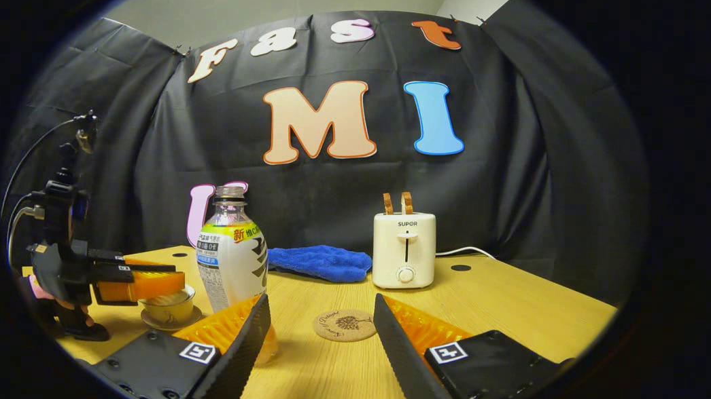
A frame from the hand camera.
1. For point (x=440, y=170) and point (x=213, y=94), whose distance to the camera is larger?
Point (x=213, y=94).
2. Tell me: point (x=262, y=130) or point (x=388, y=309), which is nearer the camera?
Point (x=388, y=309).
3. Estimate the camera's range to point (x=202, y=155).
72.6 centimetres.
